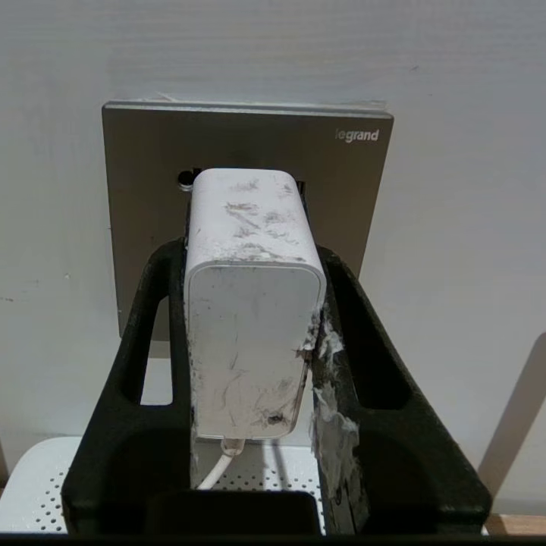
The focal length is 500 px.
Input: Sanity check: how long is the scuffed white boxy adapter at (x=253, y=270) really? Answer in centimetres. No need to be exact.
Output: It's about 7 cm long.
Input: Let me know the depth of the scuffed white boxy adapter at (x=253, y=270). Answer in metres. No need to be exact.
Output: The depth is 0.10 m.
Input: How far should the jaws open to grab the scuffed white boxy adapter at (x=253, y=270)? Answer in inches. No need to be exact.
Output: Probably around 1 in.
